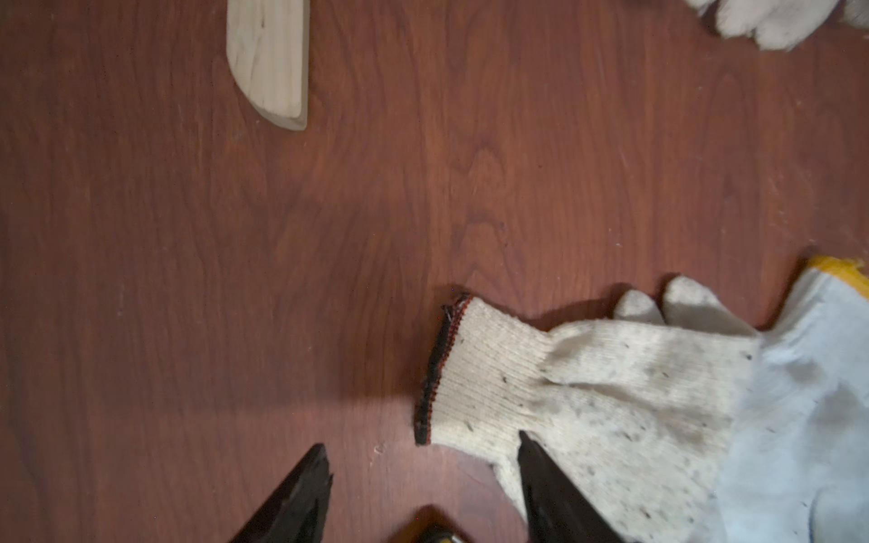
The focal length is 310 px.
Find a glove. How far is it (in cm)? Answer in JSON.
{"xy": [623, 391], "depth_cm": 14.7}
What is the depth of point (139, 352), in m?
0.139
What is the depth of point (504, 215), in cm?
15.4
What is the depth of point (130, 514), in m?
0.141
